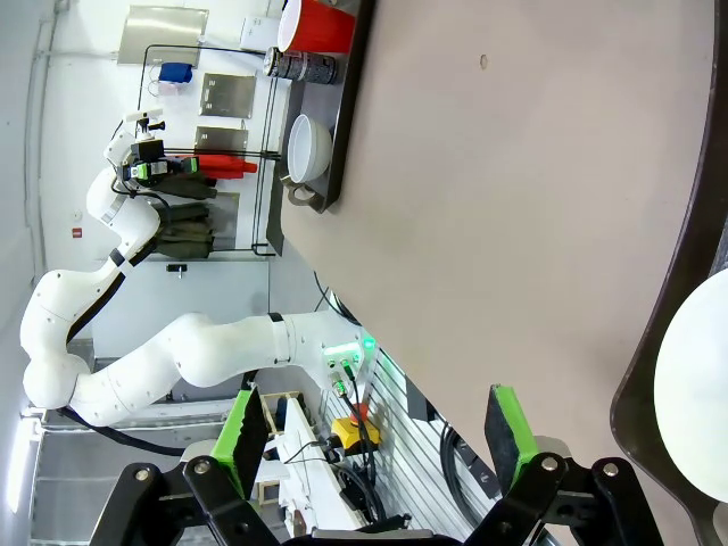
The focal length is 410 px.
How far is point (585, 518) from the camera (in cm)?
8.4
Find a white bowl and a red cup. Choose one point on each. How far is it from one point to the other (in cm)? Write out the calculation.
White bowl: pixel (309, 142), depth ≈ 60.0 cm
Red cup: pixel (314, 27), depth ≈ 49.8 cm
Difference in the image plane ≈ 14.3 cm
Depth difference = 60.0 - 49.8 = 10.2 cm
Straight-line distance = √(difference in the image plane² + depth difference²) = √(14.3² + 10.2²) = 17.6 cm
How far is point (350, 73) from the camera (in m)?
0.551
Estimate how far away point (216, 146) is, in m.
3.430
